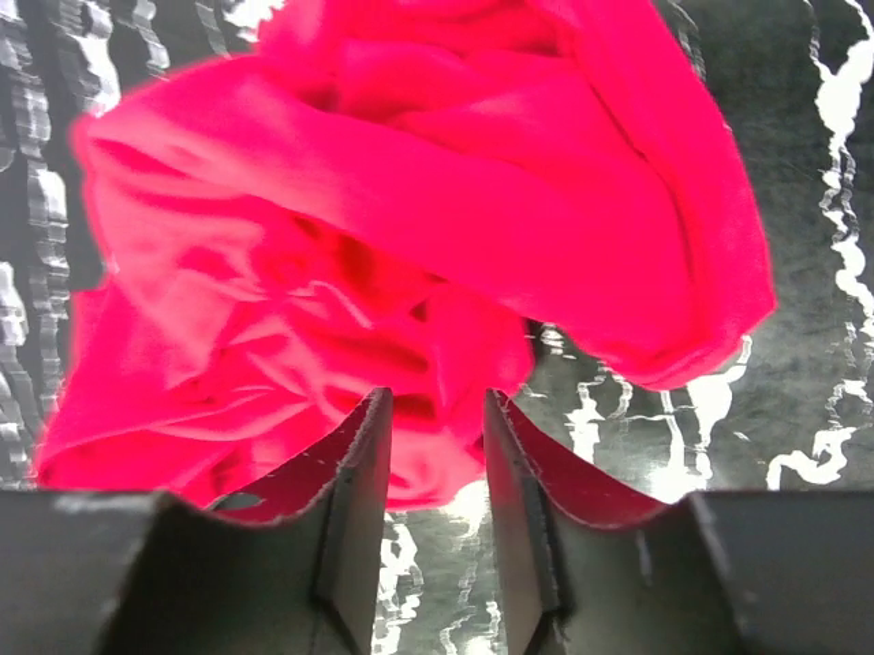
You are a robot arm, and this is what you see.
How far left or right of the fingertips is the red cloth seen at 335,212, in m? 0.029m to the left.
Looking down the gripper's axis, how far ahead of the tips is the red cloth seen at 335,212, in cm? 4.3cm.
